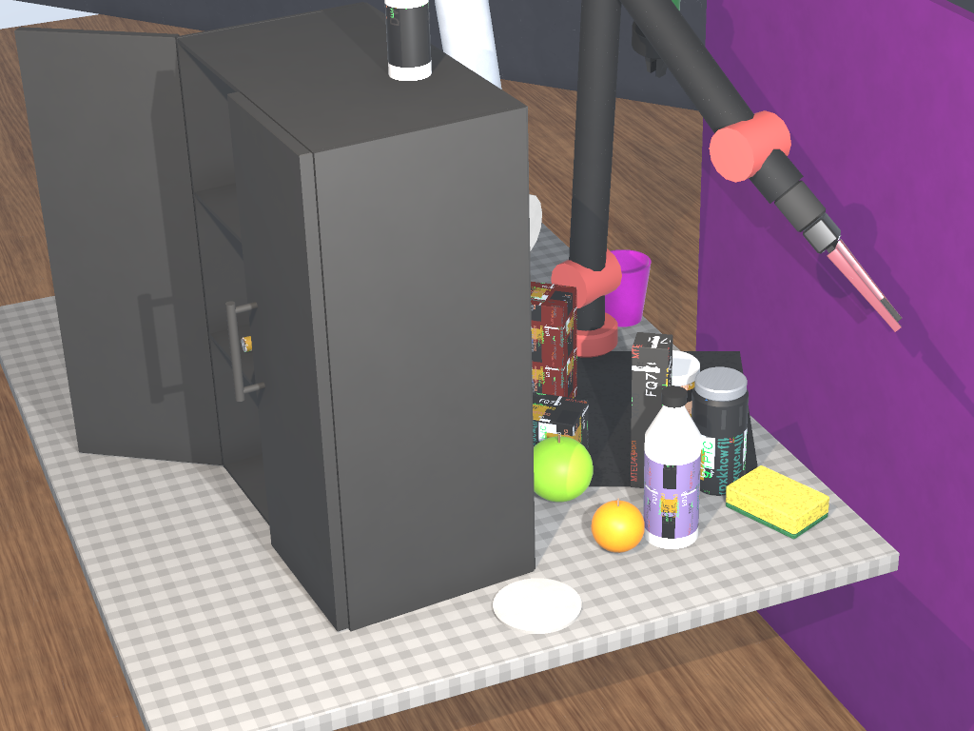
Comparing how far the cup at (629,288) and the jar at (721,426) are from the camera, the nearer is the jar.
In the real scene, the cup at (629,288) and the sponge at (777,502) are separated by 0.54 m, point to point.
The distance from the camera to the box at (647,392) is 2.32 m.
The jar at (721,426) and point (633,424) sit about 0.11 m from each other.
